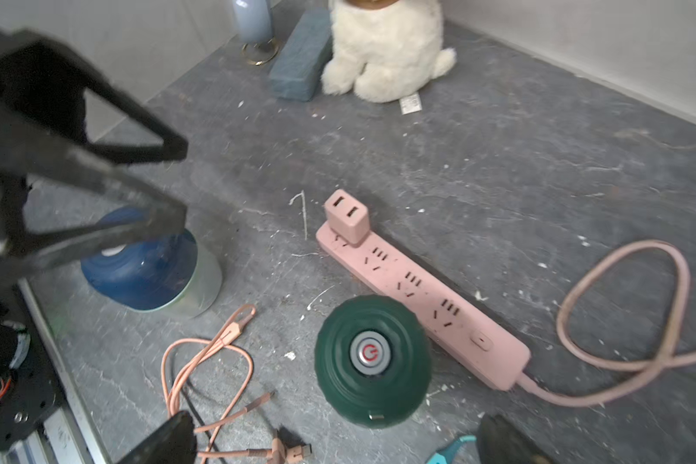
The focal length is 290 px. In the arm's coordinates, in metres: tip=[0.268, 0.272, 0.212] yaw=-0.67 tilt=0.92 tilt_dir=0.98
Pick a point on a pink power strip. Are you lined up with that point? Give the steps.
Pink power strip: pixel (464, 331)
Going straight down, the gripper lands at: (359, 417)
Gap right in the image ≈ 0.093 m
Gap up in the image ≈ 0.065 m
Image right, in the arm's axes = (cos(yaw), sin(yaw)) = (cos(-0.67), sin(-0.67)) = (0.784, -0.621)
Image up, in the arm's axes = (-sin(yaw), cos(yaw)) = (0.621, 0.784)
Move = gap right × image right + gap up × image up = 0.093 × (0.784, -0.621) + 0.065 × (0.621, 0.784) = (0.113, -0.007) m
Goal = tip + move = (0.268, 0.272) + (0.113, -0.007) = (0.381, 0.265) m
Length of the move = √(0.113² + (-0.007)²) = 0.113 m
Lined up (within 0.02 m)? 0.113 ≥ 0.02, so no
